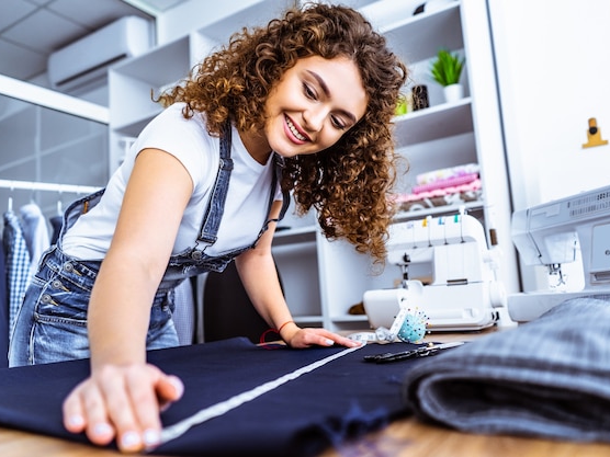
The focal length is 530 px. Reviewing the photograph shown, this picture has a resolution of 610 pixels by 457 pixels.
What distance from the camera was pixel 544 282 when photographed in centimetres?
216

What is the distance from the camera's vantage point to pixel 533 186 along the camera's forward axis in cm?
231

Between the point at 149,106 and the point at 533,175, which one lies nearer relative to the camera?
the point at 533,175

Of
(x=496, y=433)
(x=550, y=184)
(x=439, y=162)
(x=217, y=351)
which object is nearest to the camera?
(x=496, y=433)

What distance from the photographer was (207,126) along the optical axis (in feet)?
3.43

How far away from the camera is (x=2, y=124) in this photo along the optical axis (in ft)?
10.4

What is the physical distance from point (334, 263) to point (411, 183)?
0.59 meters

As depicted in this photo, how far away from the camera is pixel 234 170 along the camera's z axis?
110 centimetres

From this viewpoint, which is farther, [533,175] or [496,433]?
[533,175]

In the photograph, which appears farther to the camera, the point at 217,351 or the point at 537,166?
the point at 537,166

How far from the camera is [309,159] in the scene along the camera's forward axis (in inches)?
54.3

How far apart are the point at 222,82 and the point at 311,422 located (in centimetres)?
85

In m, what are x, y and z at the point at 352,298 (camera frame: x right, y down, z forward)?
(0.24, 0.36, 2.68)

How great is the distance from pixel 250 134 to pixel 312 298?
2.13 m

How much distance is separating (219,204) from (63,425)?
618mm

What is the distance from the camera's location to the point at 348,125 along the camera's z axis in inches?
45.1

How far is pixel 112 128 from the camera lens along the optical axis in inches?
134

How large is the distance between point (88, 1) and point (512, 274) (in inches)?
121

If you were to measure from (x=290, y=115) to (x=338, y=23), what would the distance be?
0.84 feet

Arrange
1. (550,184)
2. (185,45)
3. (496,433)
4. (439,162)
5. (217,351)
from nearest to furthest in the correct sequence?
1. (496,433)
2. (217,351)
3. (550,184)
4. (439,162)
5. (185,45)

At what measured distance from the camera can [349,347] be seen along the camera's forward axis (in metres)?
1.12

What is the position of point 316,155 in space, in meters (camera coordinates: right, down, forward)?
(0.03, -0.19, 1.38)

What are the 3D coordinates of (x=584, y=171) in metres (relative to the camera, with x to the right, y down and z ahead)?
(1.15, -0.24, 2.19)
